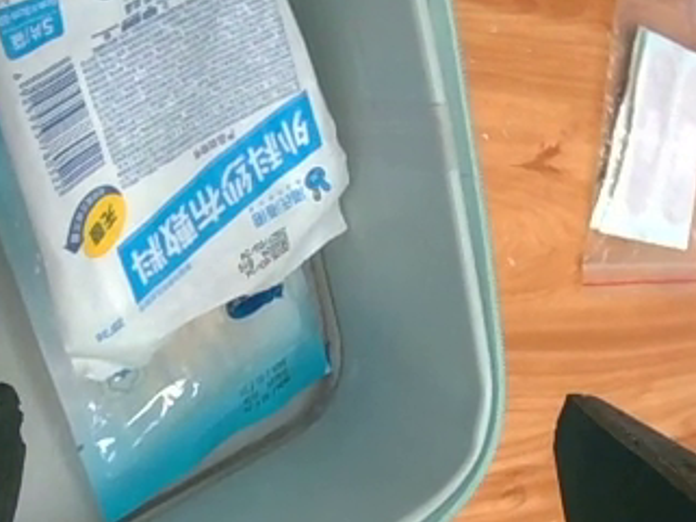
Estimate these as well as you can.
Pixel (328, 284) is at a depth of 31.4 cm.
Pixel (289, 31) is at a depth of 25.5 cm.
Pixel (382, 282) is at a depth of 29.0 cm.
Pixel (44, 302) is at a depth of 24.3 cm.
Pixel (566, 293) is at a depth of 41.3 cm.
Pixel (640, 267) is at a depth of 43.9 cm.
